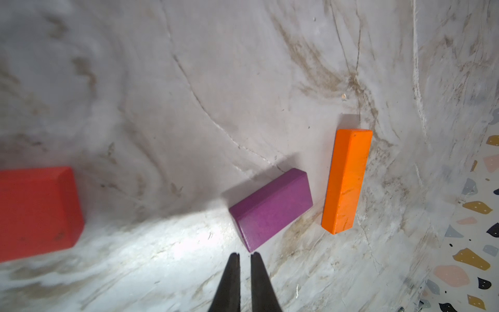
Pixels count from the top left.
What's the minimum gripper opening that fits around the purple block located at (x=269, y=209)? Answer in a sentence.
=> The true width of the purple block located at (x=269, y=209) is 31mm.
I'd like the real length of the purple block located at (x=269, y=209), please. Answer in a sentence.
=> The real-world length of the purple block located at (x=269, y=209) comes to approximately 58mm.
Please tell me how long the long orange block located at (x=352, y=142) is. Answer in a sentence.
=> Measured end to end, the long orange block located at (x=352, y=142) is approximately 88mm.
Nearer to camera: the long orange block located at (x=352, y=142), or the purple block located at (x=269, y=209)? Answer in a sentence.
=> Comparing how far the long orange block located at (x=352, y=142) and the purple block located at (x=269, y=209) are from the camera, the nearer is the purple block.
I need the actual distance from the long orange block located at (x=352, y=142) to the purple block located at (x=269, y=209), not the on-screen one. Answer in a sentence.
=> The Euclidean distance from the long orange block located at (x=352, y=142) to the purple block located at (x=269, y=209) measures 85mm.
